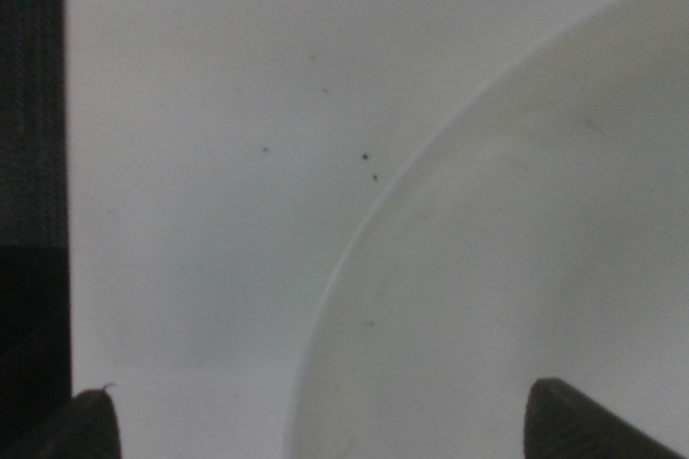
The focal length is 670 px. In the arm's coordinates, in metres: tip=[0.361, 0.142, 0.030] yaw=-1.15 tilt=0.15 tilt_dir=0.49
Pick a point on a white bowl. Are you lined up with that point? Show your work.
White bowl: at (558, 256)
Going straight down, the gripper lands at: (323, 388)
Error right in the image ≈ 0.048 m
Error up in the image ≈ 0.024 m
Image right, in the arm's axes = (cos(yaw), sin(yaw)) = (cos(-1.15), sin(-1.15)) = (0.408, -0.913)
Image up, in the arm's axes = (-sin(yaw), cos(yaw)) = (0.913, 0.408)
Move = error right * image right + error up * image up = 0.048 * (0.408, -0.913) + 0.024 * (0.913, 0.408) = (0.041, -0.034) m
Target = tip + move = (0.361, 0.142) + (0.041, -0.034) = (0.402, 0.108) m
Length of the move = sqrt(0.041^2 + (-0.034)^2) = 0.053 m
Lined up (within 0.02 m)? 0.053 >= 0.02, so no
